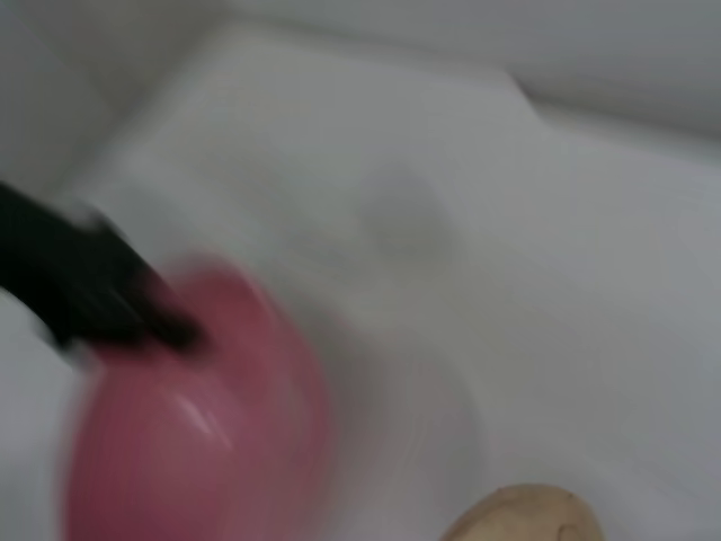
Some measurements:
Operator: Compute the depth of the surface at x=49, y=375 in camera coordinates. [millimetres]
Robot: Approximately 515 mm.
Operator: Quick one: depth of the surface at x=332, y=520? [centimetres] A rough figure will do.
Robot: I'd say 33 cm.
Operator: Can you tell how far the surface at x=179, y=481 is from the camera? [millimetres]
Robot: It's 371 mm away.
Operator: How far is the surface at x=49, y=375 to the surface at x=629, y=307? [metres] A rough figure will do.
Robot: ~0.41 m
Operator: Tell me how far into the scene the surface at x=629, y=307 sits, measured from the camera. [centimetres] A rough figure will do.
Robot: About 34 cm from the camera.
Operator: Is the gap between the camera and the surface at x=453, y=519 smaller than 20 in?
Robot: yes
